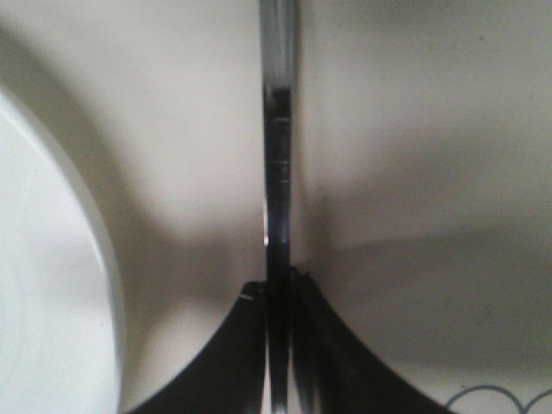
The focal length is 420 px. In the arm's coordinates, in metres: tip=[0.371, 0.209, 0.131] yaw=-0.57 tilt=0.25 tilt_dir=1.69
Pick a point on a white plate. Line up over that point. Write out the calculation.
White plate: at (60, 344)
Going straight down, the gripper lands at: (289, 299)
Gap right in the image ≈ -0.070 m
Gap up in the image ≈ -0.014 m
Image right, in the arm's axes = (cos(yaw), sin(yaw)) = (cos(-0.57), sin(-0.57)) = (0.842, -0.540)
Image up, in the arm's axes = (-sin(yaw), cos(yaw)) = (0.540, 0.842)
Move = gap right * image right + gap up * image up = -0.070 * (0.842, -0.540) + (-0.014) * (0.540, 0.842) = (-0.067, 0.026) m
New position = tip + move = (0.371, 0.209) + (-0.067, 0.026) = (0.304, 0.235) m
Distance to move = sqrt((-0.067)^2 + 0.026^2) = 0.072 m
Lined up before the move (within 0.02 m)? 0.072 >= 0.02, so no
